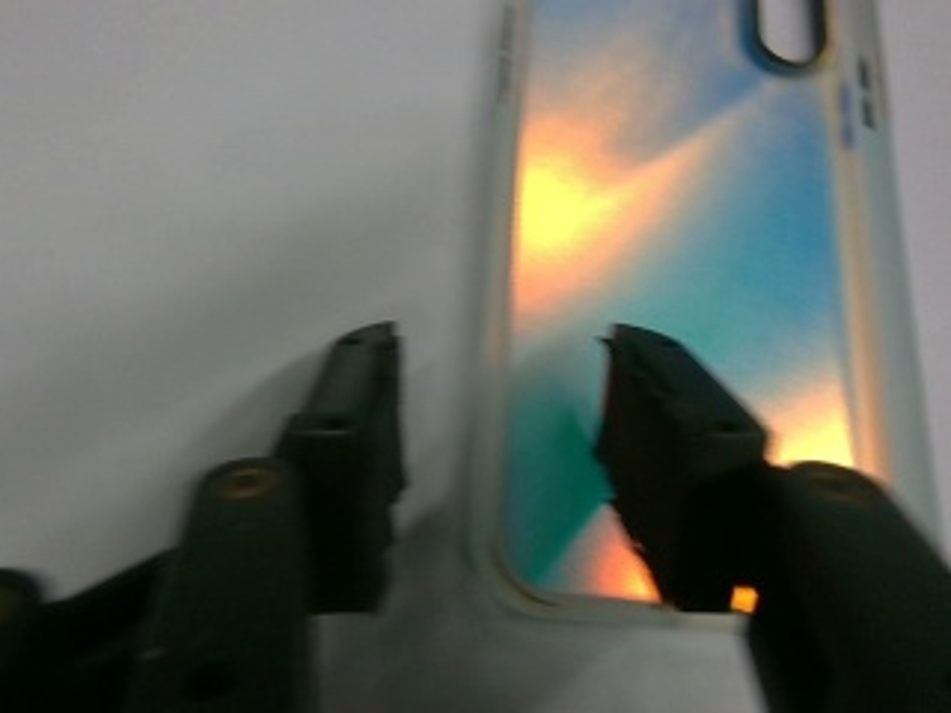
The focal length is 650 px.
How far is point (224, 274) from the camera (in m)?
0.119
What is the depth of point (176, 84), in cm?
13.0
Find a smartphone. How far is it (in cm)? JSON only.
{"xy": [693, 215], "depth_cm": 12.7}
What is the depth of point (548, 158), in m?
0.129
